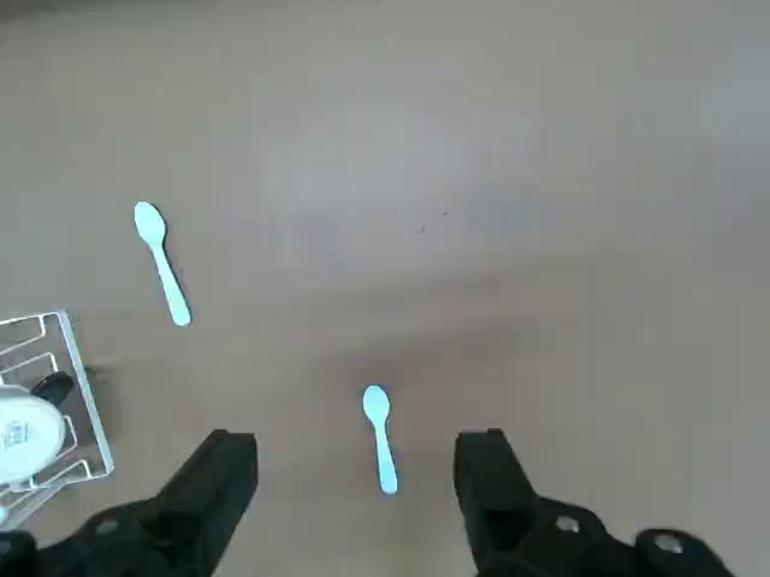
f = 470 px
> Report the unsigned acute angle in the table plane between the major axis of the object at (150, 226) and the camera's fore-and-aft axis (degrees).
18
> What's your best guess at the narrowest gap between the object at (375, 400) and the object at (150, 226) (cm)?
24.1
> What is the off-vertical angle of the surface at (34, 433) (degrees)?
51
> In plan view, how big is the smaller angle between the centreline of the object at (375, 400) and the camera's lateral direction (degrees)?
84
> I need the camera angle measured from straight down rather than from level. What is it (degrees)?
9
